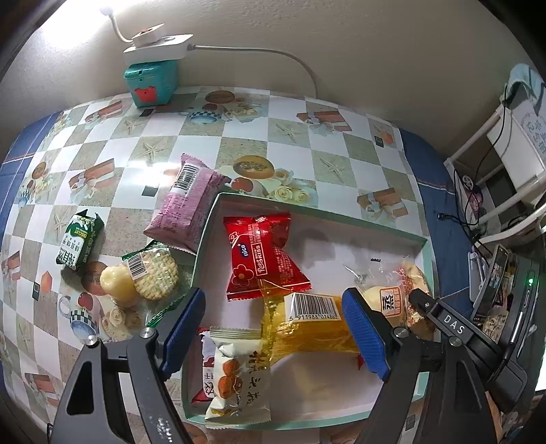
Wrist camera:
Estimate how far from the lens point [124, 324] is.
around 16.7 centimeters
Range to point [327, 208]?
around 25.9 centimeters
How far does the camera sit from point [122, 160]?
around 23.0 centimeters
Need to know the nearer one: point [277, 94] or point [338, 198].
point [338, 198]
